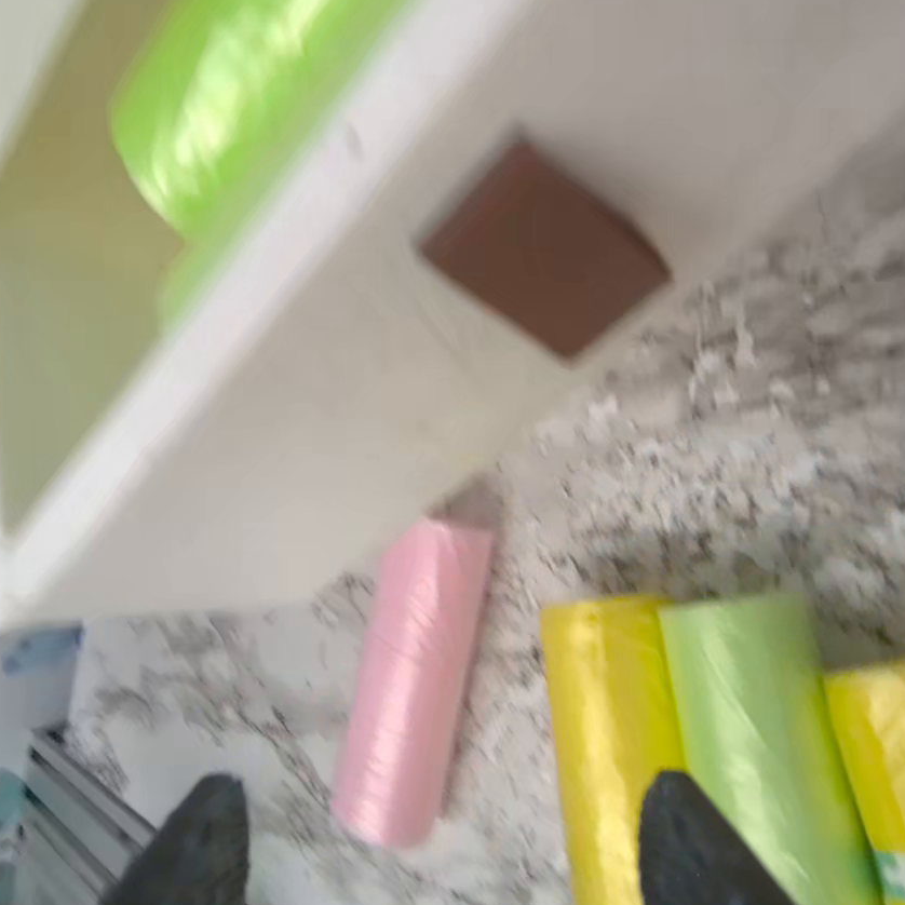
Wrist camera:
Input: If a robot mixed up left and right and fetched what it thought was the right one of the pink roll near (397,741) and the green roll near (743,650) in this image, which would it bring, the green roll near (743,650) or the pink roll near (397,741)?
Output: the pink roll
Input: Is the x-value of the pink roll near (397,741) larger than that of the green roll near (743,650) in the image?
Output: no
